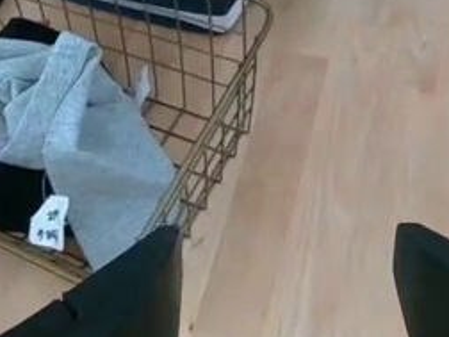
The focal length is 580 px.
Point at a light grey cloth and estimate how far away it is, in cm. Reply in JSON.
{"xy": [70, 125], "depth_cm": 36.4}
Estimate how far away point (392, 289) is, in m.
0.39
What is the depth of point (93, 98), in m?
0.42
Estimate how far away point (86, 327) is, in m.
0.07
